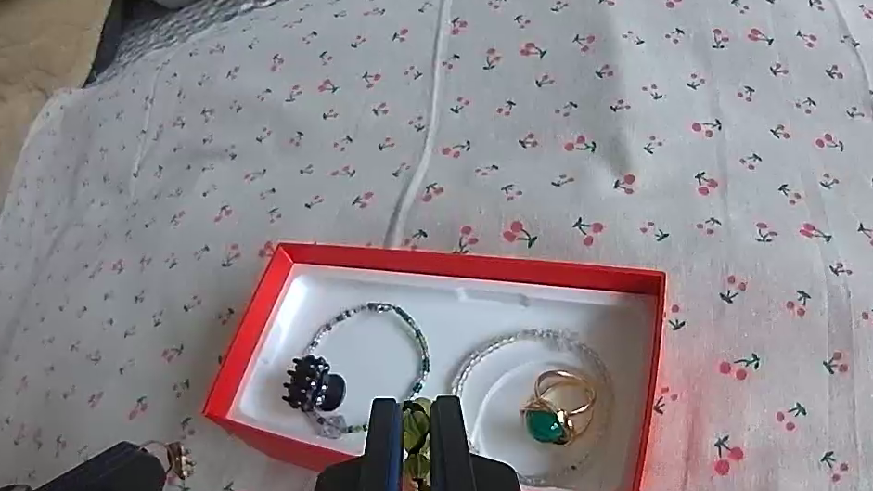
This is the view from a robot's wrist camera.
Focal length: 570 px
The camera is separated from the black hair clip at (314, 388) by 23 cm.
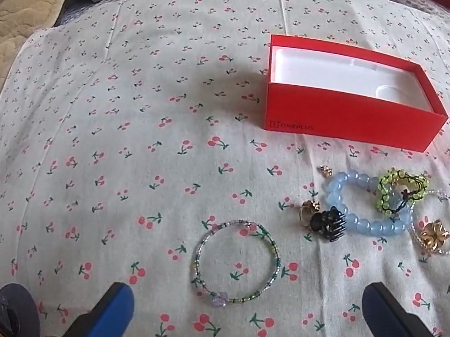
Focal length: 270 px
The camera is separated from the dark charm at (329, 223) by 19 cm.
